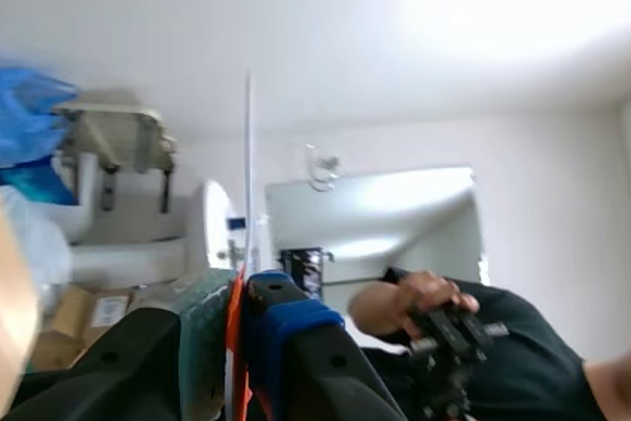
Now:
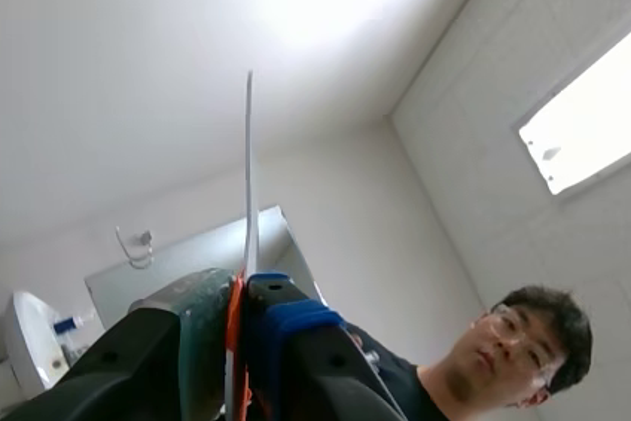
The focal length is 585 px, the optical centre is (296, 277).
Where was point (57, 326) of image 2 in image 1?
[230, 221]
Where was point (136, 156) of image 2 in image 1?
[352, 80]
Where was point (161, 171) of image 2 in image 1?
[369, 101]
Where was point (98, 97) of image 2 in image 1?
[341, 10]
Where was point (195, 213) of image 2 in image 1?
[387, 151]
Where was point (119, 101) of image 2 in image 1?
[358, 20]
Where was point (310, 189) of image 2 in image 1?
[509, 158]
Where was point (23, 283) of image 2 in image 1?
[215, 172]
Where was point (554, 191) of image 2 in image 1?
out of view
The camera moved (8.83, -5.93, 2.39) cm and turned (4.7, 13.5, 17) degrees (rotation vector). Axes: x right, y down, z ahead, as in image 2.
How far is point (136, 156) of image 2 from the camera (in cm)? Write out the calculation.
Match in image 1: (352, 80)
Lens distortion: small
Without the rotation = (352, 80) rotated by (-4.7, -13.5, -17) degrees = (163, 142)
Shift in x = 163 - 136 = 27 px
Pixels from centre = 163 - 296 = -133 px
Depth = (focal length × move right - pixels from centre × move ahead) / shift = (585 × 8.83 - (-133) × 2.39) / 27 = (5165.55 - (-317.87)) / 27 = 5483.42 / 27 = 203.1 cm
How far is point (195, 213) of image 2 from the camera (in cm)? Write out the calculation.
Match in image 1: (387, 151)
Lens distortion: small
Without the rotation = (387, 151) rotated by (-4.7, -13.5, -17) degrees = (217, 200)
Shift in x = 217 - 195 = 22 px
Pixels from centre = 217 - 296 = -79 px
Depth = (focal length × move right - pixels from centre × move ahead) / shift = (585 × 8.83 - (-79) × 2.39) / 22 = (5165.55 - (-188.81)) / 22 = 5354.36 / 22 = 243.4 cm
